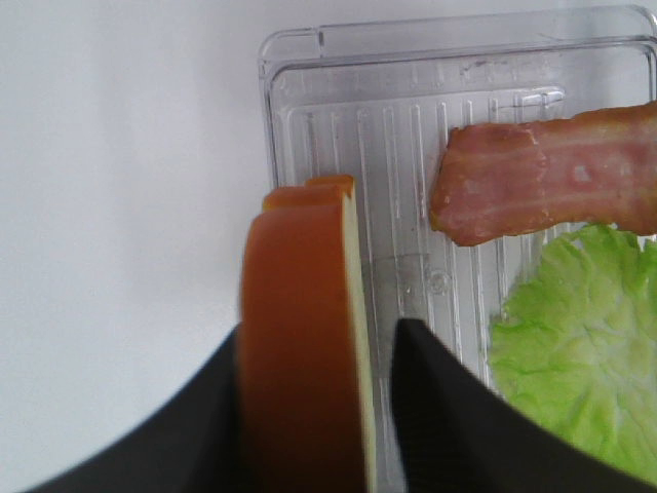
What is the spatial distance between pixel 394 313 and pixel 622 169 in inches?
4.04

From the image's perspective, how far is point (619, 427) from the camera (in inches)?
7.78

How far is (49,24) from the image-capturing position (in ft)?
0.645

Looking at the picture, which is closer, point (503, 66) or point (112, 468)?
point (112, 468)

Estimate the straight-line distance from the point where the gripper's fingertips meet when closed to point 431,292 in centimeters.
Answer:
10.8

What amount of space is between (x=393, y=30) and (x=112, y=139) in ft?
0.399

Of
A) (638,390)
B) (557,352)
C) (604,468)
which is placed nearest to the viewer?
(604,468)

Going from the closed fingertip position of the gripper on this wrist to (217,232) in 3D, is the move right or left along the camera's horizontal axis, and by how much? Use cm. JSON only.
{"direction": "left", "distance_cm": 4.5}

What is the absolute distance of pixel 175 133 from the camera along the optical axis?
0.669 feet

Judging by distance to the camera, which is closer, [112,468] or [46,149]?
[112,468]

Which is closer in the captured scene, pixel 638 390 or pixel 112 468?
pixel 112 468

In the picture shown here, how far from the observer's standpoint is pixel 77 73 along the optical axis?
19.9cm

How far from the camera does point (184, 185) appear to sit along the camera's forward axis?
0.675ft

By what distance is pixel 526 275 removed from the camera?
0.720ft

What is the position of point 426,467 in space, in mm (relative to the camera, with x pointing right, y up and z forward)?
(18, -43, 91)

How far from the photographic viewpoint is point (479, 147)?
0.207 m

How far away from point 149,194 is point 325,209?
0.129m

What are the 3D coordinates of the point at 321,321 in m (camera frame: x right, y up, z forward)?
(-0.001, -0.016, 0.085)

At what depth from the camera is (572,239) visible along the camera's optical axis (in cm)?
20.5

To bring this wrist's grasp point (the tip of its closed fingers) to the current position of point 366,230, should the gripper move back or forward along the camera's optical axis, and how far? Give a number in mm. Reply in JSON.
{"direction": "forward", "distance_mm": 94}

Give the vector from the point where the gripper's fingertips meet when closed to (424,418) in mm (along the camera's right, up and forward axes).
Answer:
(18, -3, -30)

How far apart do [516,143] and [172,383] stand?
0.565ft

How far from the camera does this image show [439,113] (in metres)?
0.213

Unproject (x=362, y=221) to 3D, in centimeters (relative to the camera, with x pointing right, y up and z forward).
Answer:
(1.5, 0.1, 21.4)

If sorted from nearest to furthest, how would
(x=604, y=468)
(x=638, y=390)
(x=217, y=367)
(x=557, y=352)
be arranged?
1. (x=604, y=468)
2. (x=217, y=367)
3. (x=638, y=390)
4. (x=557, y=352)

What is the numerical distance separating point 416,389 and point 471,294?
13.3 centimetres

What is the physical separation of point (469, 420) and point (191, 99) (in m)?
0.168
